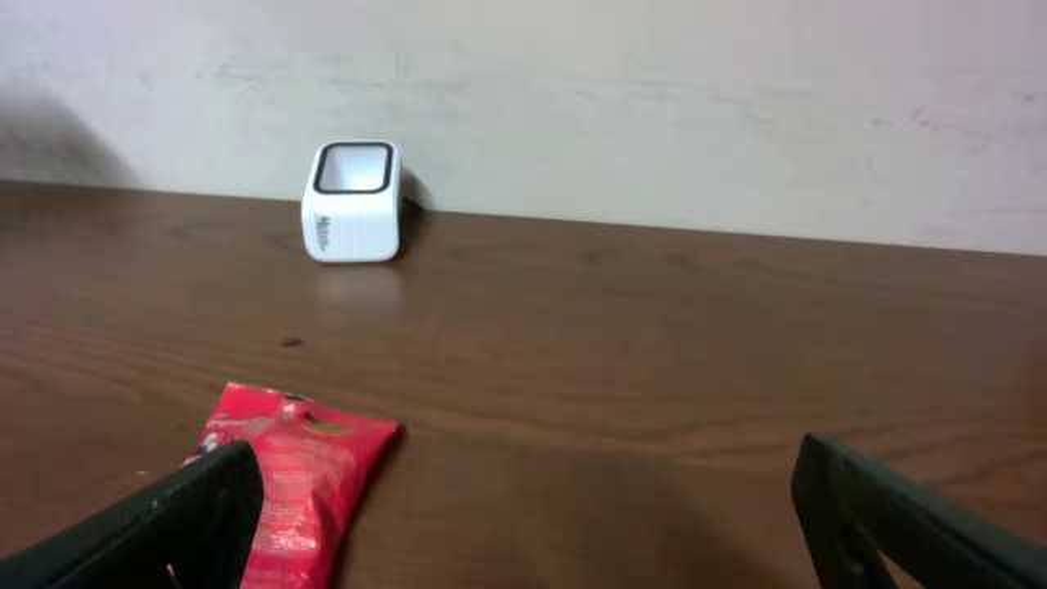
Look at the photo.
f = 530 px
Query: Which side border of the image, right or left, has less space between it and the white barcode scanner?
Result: Left
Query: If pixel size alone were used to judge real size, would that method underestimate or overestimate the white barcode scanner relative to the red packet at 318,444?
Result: Underestimate
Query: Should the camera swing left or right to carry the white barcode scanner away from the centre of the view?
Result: Right
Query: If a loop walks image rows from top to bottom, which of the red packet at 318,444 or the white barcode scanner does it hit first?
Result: The white barcode scanner
